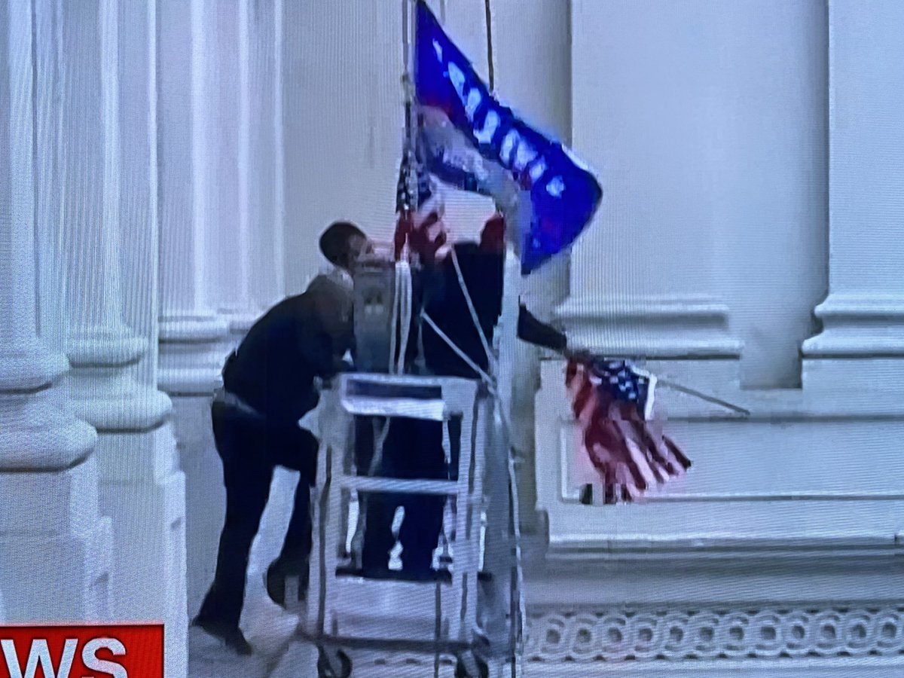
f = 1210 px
Between the man in dark jacket at (276, 425) and the dark trousers at (250, 502), the distance is 1 ft.
Between point (21, 7) and the black shoe at (225, 634), the distance is 9 ft.
Between point (109, 454) and point (780, 195), the distance is 10 ft.
The distance between the camera and the dark trousers at (250, 502) comes out to 16 ft.
